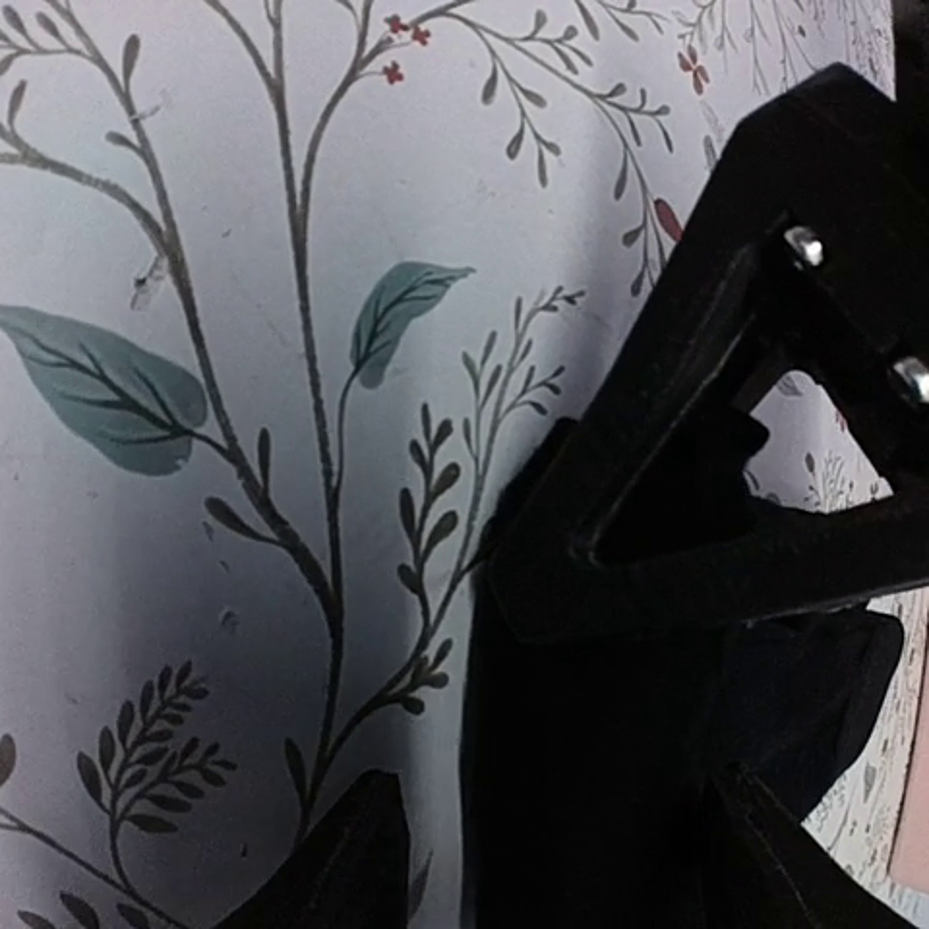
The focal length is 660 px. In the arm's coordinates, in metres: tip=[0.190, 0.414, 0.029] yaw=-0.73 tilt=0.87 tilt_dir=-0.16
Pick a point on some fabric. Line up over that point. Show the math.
Fabric: at (581, 777)
Going straight down, the gripper lands at: (507, 774)
Offset right in the image ≈ 0.006 m
Offset up in the image ≈ 0.000 m
Image right, in the arm's axes = (cos(yaw), sin(yaw)) = (cos(-0.73), sin(-0.73)) = (0.745, -0.667)
Image up, in the arm's axes = (-sin(yaw), cos(yaw)) = (0.667, 0.745)
Move = offset right · image right + offset up · image up = 0.006 · (0.745, -0.667) + 0.000 · (0.667, 0.745) = (0.004, -0.004) m
Target = tip + move = (0.190, 0.414) + (0.004, -0.004) = (0.194, 0.410) m
Length of the move = √(0.004² + (-0.004)²) = 0.006 m
Lined up to begin with (within 0.02 m)? 0.006 < 0.02, so yes
